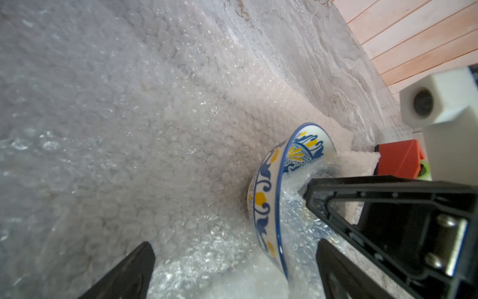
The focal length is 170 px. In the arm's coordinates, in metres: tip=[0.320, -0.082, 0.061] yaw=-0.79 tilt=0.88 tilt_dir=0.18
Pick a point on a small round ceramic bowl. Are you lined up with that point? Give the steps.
Small round ceramic bowl: pixel (309, 144)
Spot straight below the gripper: (201, 232)
Gap right in the picture ≈ 0.082 m
Gap up in the picture ≈ 0.069 m
Picture right, in the arm's axes = (cos(yaw), sin(yaw)) = (cos(-0.79), sin(-0.79)) = (0.704, -0.710)
Picture up, in the arm's axes = (-sin(yaw), cos(yaw)) = (0.710, 0.704)
Move = gap right * picture right + gap up * picture up = 0.082 * (0.704, -0.710) + 0.069 * (0.710, 0.704) = (0.107, -0.010) m
Target = tip + move = (0.320, -0.082) + (0.107, -0.010) = (0.427, -0.092) m
Distance to move = sqrt(0.107^2 + (-0.010)^2) = 0.107 m
Lined up (within 0.02 m)? 0.107 >= 0.02, so no
